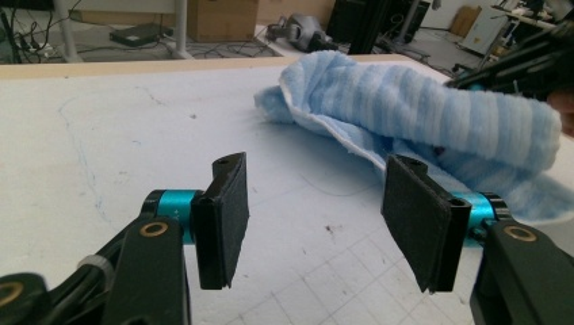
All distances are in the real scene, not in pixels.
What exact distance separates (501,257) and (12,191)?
8.79 inches

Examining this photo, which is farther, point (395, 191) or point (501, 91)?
point (501, 91)

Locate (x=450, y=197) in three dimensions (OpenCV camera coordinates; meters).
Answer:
(0.041, 0.009, 0.073)

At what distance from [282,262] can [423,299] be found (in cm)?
8.5

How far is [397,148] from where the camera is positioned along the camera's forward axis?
26.6cm

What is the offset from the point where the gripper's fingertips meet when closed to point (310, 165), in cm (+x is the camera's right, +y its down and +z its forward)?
(1.0, -0.5, 13.2)

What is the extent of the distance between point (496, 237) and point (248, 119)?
0.240 metres

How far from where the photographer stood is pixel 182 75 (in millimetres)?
322

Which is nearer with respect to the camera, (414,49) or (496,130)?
(496,130)

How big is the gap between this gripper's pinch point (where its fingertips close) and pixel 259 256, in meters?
0.075

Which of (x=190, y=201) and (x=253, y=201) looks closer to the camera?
(x=190, y=201)

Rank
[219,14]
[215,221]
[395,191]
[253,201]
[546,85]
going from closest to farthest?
[215,221] → [395,191] → [253,201] → [546,85] → [219,14]

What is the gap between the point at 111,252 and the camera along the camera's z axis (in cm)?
6.4

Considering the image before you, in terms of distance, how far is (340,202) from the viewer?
0.219 meters

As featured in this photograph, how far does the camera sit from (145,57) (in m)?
1.792

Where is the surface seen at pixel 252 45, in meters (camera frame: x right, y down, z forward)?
(-0.283, -0.955, 2.391)

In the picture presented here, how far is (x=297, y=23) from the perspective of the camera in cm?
238.2

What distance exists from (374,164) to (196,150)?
0.148 m

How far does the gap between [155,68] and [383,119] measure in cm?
25.1

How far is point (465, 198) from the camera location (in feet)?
0.254

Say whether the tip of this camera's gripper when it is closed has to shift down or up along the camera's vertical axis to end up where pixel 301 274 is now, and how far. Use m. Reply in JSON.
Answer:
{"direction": "down", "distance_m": 0.055}

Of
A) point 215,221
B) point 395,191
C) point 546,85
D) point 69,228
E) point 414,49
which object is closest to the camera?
point 215,221

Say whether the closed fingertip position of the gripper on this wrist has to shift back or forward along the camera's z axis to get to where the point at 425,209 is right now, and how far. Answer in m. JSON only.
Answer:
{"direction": "back", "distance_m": 0.036}

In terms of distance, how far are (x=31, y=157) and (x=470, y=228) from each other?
0.237 meters

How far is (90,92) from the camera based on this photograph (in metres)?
0.257

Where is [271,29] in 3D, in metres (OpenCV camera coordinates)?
(-0.133, -1.125, 2.470)

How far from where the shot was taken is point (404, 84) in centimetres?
24.1
